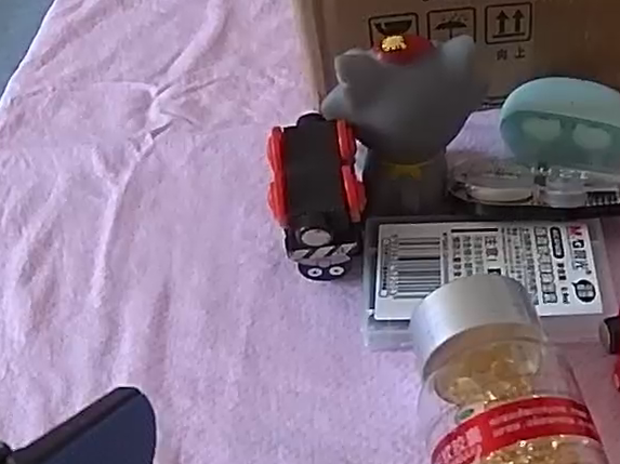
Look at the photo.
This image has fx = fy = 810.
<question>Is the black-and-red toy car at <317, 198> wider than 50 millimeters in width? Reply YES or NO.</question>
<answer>NO</answer>
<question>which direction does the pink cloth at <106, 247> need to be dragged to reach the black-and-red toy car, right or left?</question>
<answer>Right</answer>
